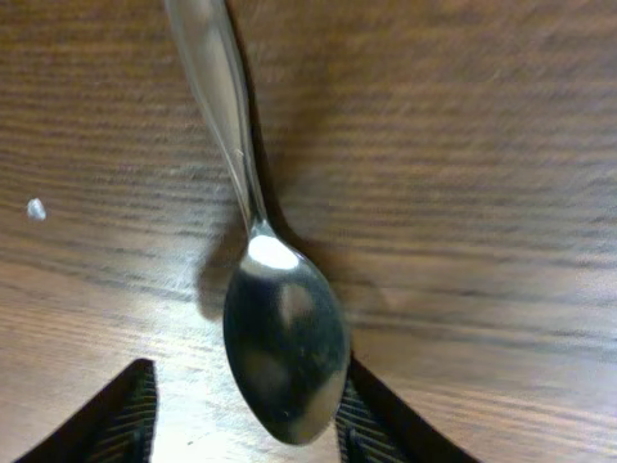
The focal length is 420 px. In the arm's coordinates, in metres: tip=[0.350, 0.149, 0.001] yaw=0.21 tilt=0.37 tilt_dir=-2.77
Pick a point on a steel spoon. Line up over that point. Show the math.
Steel spoon: pixel (286, 327)
Going straight down, the gripper lands at: (243, 380)
Error right in the image: about 0.009 m
Error up in the image: about 0.018 m
Image right, in the arm's axes = (cos(yaw), sin(yaw)) = (cos(0.21), sin(0.21)) = (0.978, 0.208)
Image up, in the arm's axes = (-sin(yaw), cos(yaw)) = (-0.208, 0.978)
Move = error right * image right + error up * image up = 0.009 * (0.978, 0.208) + 0.018 * (-0.208, 0.978) = (0.005, 0.019) m
Goal = tip + move = (0.350, 0.149) + (0.005, 0.019) = (0.355, 0.168) m
Distance to move = sqrt(0.005^2 + 0.019^2) = 0.01965 m
Lined up already (within 0.02 m)? 0.01965 < 0.02, so yes
